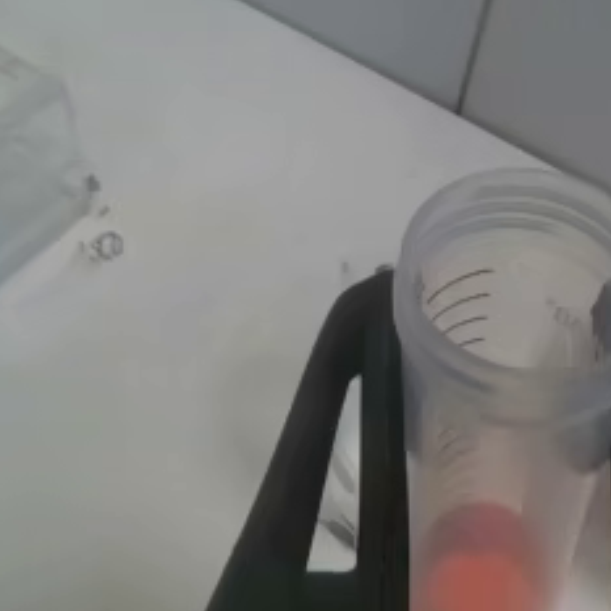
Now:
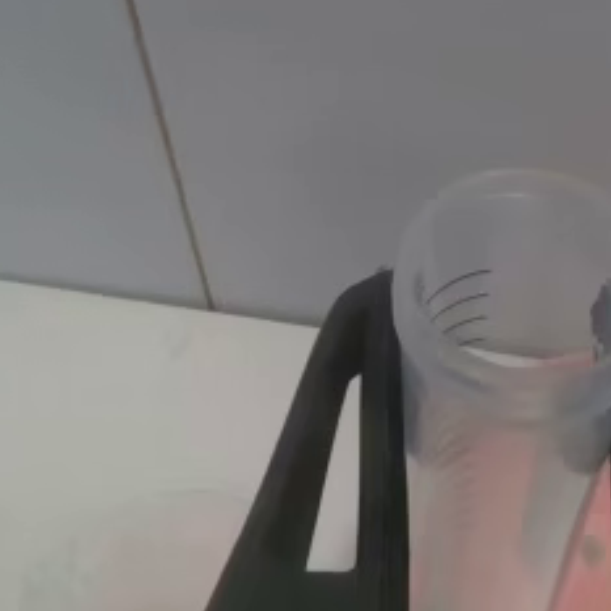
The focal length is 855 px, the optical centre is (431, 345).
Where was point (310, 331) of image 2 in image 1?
[543, 167]
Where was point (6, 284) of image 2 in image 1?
[277, 27]
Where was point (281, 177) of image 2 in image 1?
[594, 10]
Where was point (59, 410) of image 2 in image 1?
[307, 153]
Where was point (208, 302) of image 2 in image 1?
[457, 104]
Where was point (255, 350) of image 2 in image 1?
[490, 165]
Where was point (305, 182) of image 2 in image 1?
out of view
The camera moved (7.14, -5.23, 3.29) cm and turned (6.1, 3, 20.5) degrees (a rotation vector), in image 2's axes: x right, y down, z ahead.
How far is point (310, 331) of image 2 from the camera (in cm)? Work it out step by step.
Match in image 1: (543, 167)
Lens distortion: small
Without the rotation = (543, 167) rotated by (-6.1, -3, -20.5) degrees = (445, 240)
Shift in x = 445 - 310 = 135 px
Pixels from centre = 445 - 431 = 14 px
Depth = (focal length * move right - pixels from centre * move ahead) / shift = (855 * 7.14 - 14 * 3.29) / 135 = (6104.7 - 46.06) / 135 = 6058.64 / 135 = 44.9 cm
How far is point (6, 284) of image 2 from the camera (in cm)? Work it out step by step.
Match in image 1: (277, 27)
Lens distortion: small
Without the rotation = (277, 27) rotated by (-6.1, -3, -20.5) degrees = (152, 201)
Shift in x = 152 - 6 = 146 px
Pixels from centre = 152 - 431 = -279 px
Depth = (focal length * move right - pixels from centre * move ahead) / shift = (855 * 7.14 - (-279) * 3.29) / 146 = (6104.7 - (-917.91)) / 146 = 7022.61 / 146 = 48.1 cm
